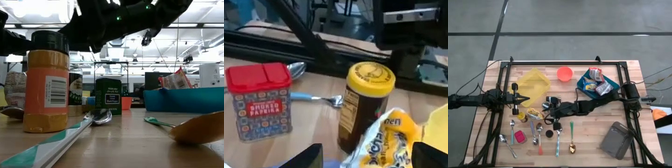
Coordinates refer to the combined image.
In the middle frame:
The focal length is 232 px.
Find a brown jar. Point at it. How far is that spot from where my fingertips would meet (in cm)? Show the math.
Where the fingertips would meet: pixel (373, 156), depth ≈ 10.9 cm
Brown jar: pixel (366, 104), depth ≈ 23.4 cm
Forward = object depth - fingertip depth = 23.4 - 10.9 = 12.5 cm
Right of the fingertips ≈ 0.5 cm
Down from the fingertips ≈ -3.1 cm
Distance = √(forward² + right² + down²) = √(12.5² + 0.5² + (-3.1)²) = 12.9 cm
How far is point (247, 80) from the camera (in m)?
0.238
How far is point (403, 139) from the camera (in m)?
0.210
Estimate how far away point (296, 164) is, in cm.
8.2
